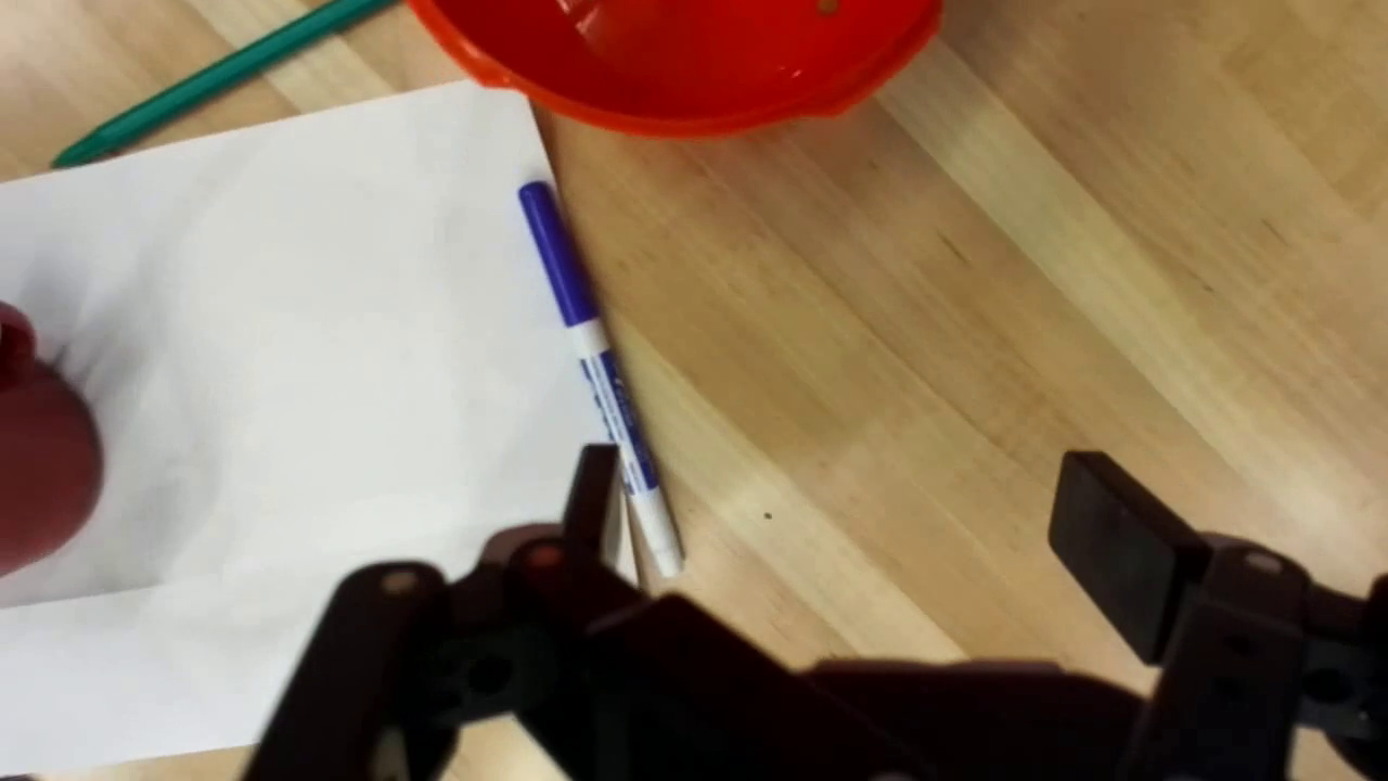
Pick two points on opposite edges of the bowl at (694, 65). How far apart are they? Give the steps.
Physical size ≈ 10.1 cm
Opposite edges: (463, 69), (900, 69)
Apparent size = 900 - 463 = 437 px
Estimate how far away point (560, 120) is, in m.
0.26
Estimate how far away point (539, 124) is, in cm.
25.9
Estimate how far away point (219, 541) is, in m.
0.29
